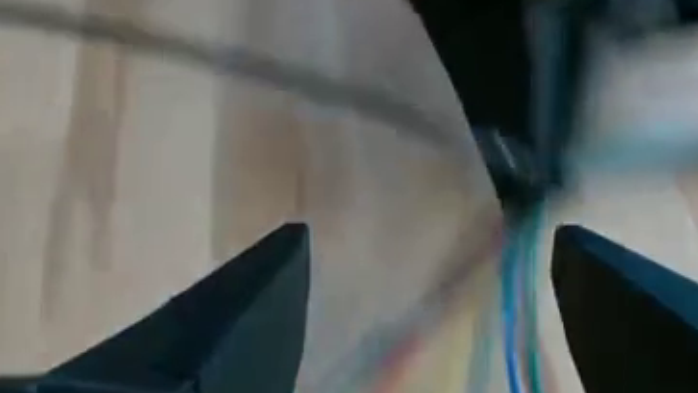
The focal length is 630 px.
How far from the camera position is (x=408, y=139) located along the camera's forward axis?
0.722ft

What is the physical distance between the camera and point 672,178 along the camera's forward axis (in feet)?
0.787

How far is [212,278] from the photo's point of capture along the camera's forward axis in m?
0.083

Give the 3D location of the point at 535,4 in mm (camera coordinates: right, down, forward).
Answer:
(51, -53, 166)

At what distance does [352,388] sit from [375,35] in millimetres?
133

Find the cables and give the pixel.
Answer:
[510,309]

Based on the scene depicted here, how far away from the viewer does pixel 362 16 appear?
245 mm

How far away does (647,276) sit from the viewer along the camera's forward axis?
3.23 inches

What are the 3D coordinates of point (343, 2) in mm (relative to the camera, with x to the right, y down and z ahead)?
(-2, -78, 246)

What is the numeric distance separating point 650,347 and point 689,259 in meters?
0.171

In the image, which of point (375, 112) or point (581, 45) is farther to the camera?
point (375, 112)

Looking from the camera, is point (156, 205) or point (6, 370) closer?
point (6, 370)

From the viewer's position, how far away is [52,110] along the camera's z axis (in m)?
0.195

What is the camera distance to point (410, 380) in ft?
0.585

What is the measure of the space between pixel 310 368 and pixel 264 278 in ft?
0.321

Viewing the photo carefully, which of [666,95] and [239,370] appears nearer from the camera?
[239,370]

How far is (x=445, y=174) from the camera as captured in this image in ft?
0.709

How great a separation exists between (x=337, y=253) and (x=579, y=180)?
99mm
